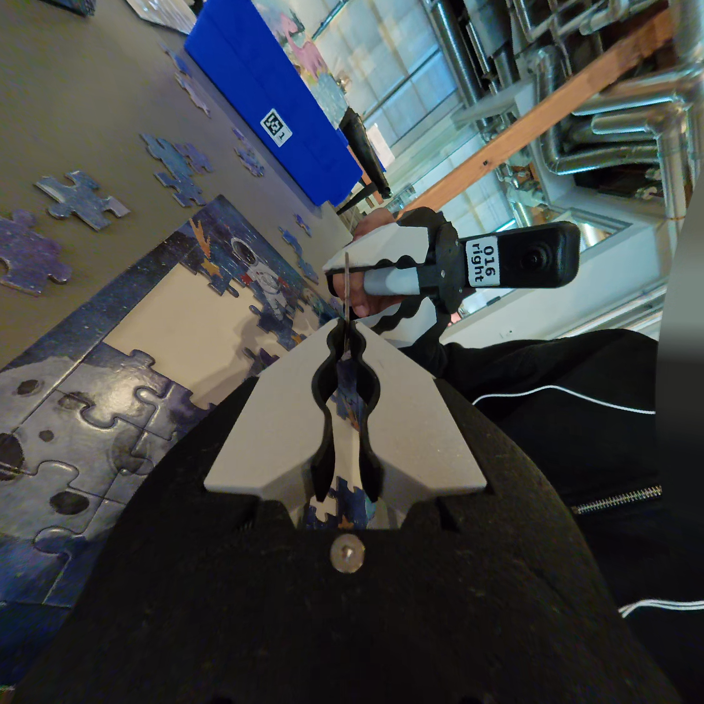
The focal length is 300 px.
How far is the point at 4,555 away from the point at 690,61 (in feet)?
10.785

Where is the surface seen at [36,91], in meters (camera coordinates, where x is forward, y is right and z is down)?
(0.161, -0.172, -0.142)

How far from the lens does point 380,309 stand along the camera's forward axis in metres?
0.271

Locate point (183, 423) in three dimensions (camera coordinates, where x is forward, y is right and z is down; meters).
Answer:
(0.135, -0.077, 0.033)

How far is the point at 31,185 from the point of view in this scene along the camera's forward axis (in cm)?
13.3

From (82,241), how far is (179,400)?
0.088m

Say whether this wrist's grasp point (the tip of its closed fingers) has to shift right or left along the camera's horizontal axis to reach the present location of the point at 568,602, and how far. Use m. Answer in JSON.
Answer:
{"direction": "right", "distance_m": 0.035}

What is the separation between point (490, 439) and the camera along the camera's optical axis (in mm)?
76

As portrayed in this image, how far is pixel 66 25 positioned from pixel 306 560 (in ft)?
1.212

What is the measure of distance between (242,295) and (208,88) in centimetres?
36.2

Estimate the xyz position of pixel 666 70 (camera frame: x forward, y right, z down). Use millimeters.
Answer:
(1820, 1940, -1734)

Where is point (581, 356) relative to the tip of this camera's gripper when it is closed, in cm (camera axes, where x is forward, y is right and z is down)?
(20.4, 27.7, 2.0)

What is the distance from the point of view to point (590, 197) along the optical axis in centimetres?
337.9

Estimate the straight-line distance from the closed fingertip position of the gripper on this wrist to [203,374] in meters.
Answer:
0.084

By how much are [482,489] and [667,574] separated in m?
0.276

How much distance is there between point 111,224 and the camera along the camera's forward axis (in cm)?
15.9

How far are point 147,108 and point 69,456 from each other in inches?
11.32

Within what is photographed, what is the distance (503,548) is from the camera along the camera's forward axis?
0.054 m

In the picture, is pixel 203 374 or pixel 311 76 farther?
pixel 311 76

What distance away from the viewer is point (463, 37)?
4.727 metres

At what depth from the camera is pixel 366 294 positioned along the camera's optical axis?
0.264 m

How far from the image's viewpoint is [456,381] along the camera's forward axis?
1.378 ft

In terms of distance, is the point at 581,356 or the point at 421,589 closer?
the point at 421,589

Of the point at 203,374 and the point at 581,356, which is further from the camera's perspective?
the point at 581,356

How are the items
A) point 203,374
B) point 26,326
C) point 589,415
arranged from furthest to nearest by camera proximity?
point 589,415, point 203,374, point 26,326

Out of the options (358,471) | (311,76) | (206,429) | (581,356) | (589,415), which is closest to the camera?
(206,429)

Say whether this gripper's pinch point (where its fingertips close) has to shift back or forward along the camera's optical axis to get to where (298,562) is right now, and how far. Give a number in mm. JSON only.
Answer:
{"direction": "back", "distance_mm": 104}
